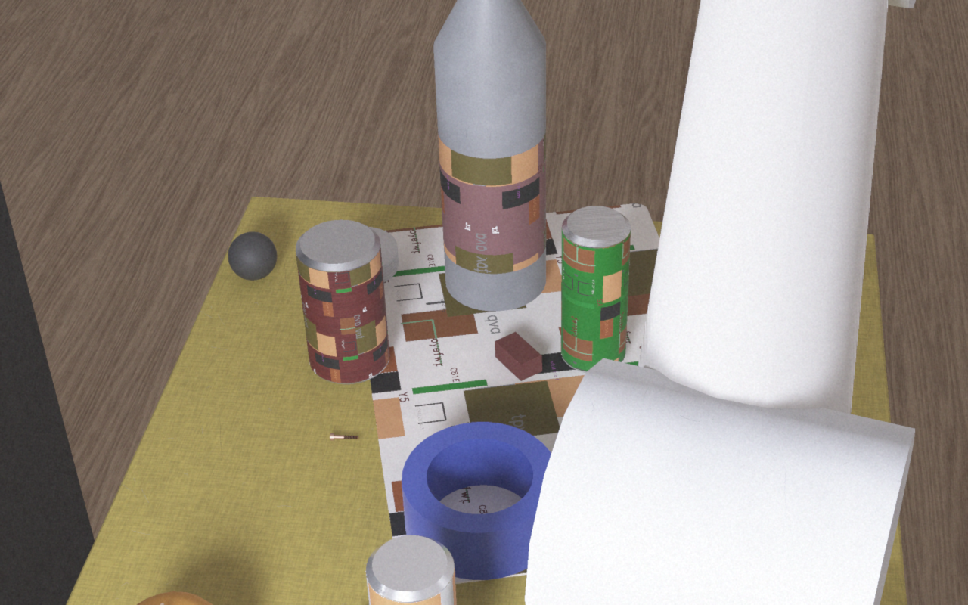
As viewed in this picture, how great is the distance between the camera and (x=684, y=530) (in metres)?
0.52

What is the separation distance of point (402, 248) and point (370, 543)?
0.36 m

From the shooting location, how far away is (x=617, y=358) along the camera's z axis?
125.8 centimetres

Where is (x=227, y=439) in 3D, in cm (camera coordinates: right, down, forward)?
(-20.0, 10.7, 121.6)

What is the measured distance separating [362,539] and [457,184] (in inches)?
12.03

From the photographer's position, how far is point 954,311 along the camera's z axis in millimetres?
2816

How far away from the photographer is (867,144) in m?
0.63

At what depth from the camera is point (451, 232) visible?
1.30 metres

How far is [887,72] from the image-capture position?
3480 millimetres

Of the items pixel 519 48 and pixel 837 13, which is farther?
pixel 519 48

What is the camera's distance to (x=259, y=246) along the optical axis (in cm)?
135.0

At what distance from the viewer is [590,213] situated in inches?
47.55

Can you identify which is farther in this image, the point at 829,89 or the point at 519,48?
the point at 519,48

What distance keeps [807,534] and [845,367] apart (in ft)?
0.30

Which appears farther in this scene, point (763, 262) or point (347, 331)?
point (347, 331)

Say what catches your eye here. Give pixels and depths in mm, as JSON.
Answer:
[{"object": "block", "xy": [518, 356], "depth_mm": 1256}, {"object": "can", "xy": [343, 301], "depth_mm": 1203}]

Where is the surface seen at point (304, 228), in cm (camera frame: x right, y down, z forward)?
(-16.5, -6.9, 143.6)

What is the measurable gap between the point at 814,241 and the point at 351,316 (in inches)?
26.35
